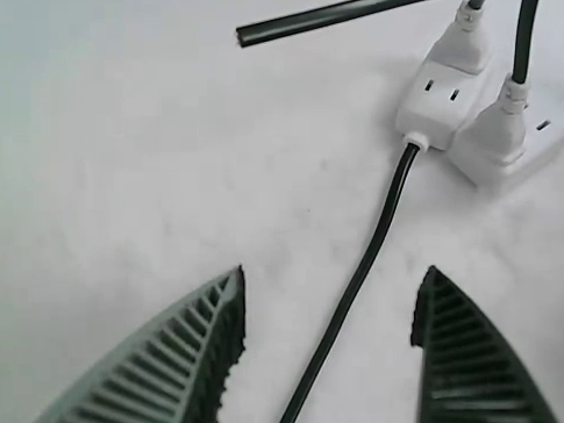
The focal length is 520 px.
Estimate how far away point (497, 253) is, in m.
0.223
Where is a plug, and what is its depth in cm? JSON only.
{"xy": [448, 85], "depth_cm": 24.6}
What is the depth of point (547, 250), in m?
0.222
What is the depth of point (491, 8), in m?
0.300
